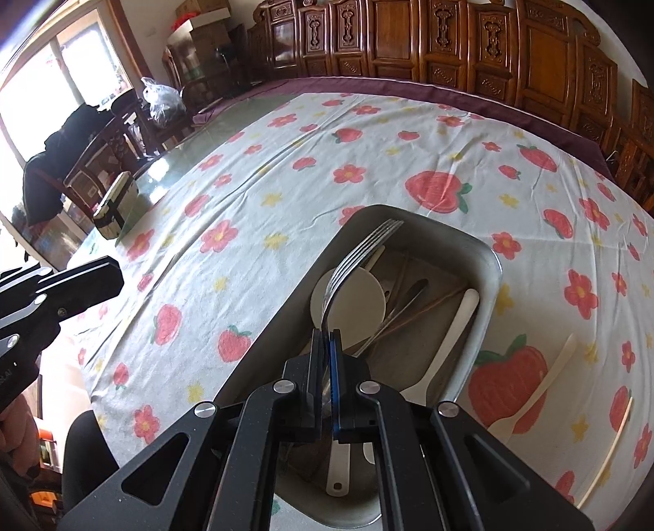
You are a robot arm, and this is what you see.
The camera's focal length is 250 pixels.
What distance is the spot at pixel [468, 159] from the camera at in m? about 0.291 m
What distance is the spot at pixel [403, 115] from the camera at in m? about 0.390 m
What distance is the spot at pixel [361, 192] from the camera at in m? about 0.286 m
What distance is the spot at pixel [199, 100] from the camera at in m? about 1.153 m
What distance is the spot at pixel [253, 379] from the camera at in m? about 0.155 m
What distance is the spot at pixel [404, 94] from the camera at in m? about 0.720 m
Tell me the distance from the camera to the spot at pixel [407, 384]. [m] about 0.167 m
